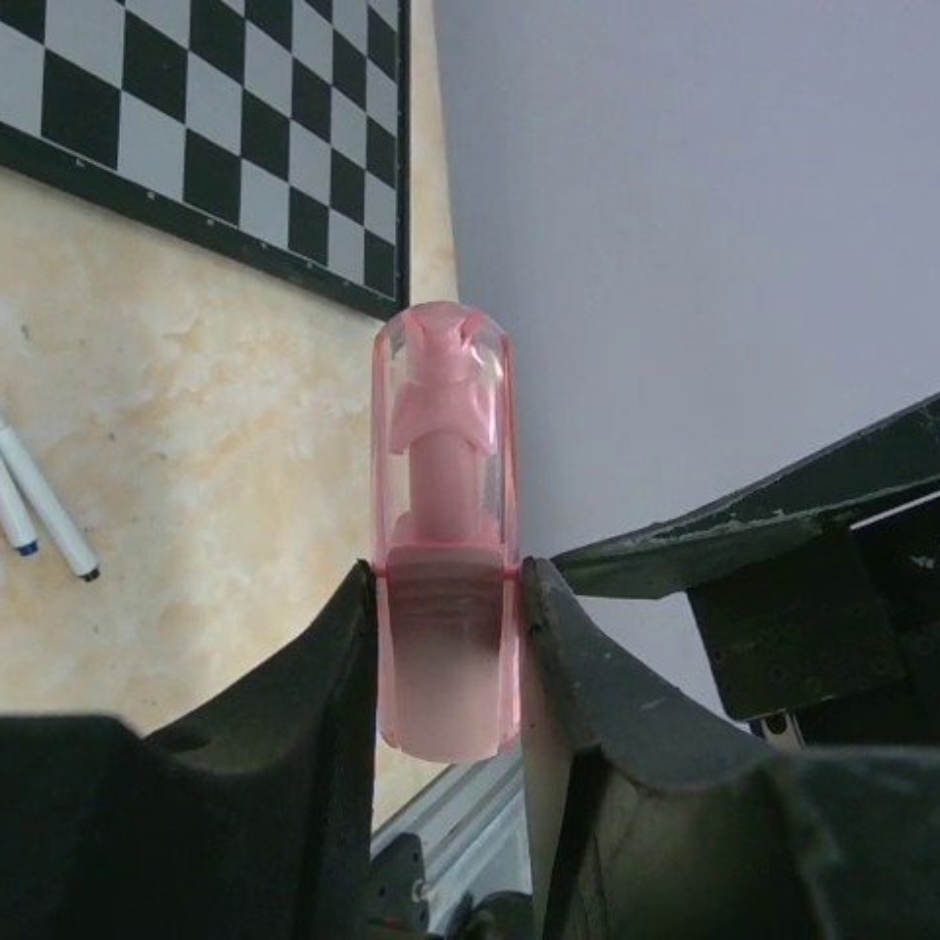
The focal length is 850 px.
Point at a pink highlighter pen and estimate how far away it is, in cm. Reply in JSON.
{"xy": [445, 451], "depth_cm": 12.8}
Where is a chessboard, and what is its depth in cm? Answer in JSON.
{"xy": [181, 118], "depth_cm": 37.7}
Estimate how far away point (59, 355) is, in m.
0.341
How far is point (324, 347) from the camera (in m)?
0.500
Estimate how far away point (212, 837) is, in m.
0.048
